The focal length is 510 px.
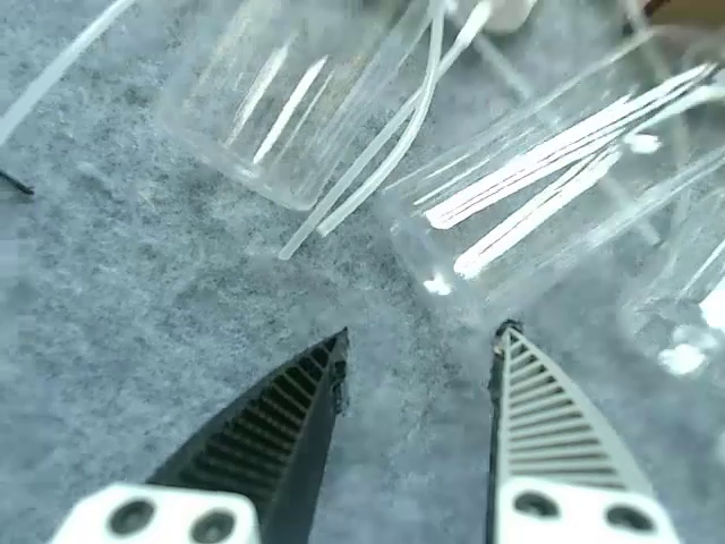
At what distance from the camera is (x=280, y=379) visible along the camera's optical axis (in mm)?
113

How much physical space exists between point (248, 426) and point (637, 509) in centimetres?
6.6

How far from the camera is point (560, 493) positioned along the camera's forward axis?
0.076 metres

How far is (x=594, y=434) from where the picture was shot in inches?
3.58

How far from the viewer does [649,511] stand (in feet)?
0.237

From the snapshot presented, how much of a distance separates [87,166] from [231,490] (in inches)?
4.88

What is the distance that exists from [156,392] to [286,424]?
76 mm

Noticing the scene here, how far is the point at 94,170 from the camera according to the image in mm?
162

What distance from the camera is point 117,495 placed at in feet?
0.254

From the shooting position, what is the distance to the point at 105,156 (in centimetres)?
16.2

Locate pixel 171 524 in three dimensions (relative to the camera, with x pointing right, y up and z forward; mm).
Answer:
(-27, -36, 73)

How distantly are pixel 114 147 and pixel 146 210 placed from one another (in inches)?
0.88

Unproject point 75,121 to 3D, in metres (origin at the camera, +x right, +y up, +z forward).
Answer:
(-0.092, 0.048, 0.164)

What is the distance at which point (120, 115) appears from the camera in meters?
0.161

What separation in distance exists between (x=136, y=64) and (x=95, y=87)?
16 mm

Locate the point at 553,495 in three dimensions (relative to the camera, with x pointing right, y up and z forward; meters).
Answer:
(0.028, -0.033, 0.075)

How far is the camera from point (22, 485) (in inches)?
6.49

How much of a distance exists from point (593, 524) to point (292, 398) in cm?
6.0
